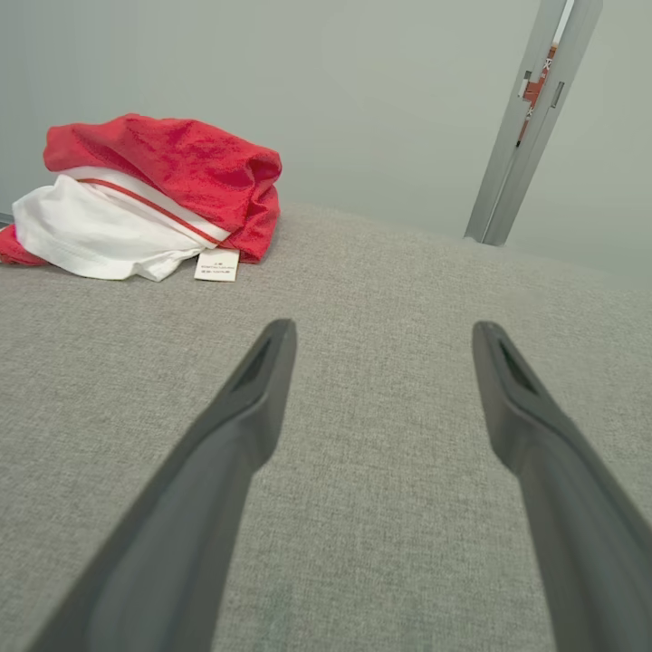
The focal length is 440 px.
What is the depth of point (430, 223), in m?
0.75
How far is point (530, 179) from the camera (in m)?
0.69
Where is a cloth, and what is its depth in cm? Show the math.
Location: (159, 196)
Endpoints: (100, 278), (102, 124)
Span in the image = √((102 - 100)² + (278 - 124)²) = 154 px
Actual span ≈ 9.9 cm
Depth = focal length × actual span / span in the image = 440 × 9.9 / 154 = 28.3 cm
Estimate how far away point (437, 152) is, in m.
0.69
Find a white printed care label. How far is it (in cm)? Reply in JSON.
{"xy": [215, 268], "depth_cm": 29.8}
